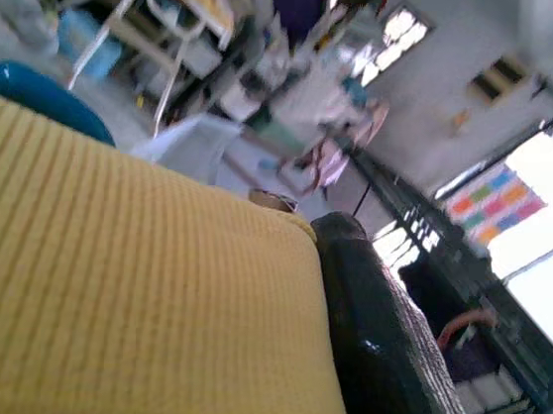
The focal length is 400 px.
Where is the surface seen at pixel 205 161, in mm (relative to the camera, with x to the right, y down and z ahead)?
(-117, -73, 656)

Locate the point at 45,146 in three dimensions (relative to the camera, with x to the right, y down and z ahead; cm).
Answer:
(-3.5, -0.9, 6.0)

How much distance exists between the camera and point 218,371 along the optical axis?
0.061 meters

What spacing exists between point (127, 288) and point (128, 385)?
0.013 m

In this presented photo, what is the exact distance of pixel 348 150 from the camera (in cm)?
70.7

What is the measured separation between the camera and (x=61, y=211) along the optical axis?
58mm

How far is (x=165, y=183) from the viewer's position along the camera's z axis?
2.69 inches

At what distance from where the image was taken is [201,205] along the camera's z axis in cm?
6.7

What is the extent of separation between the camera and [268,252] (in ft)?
0.216

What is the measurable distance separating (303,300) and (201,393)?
2.1 centimetres

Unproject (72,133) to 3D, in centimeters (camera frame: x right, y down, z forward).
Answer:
(-3.3, -1.2, 6.4)

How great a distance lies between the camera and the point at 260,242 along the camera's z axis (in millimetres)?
66

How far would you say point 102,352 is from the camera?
0.176 ft

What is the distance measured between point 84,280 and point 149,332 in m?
0.012

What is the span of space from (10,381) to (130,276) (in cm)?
1.9

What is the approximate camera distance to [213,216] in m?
0.066

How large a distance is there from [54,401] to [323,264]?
0.151 feet
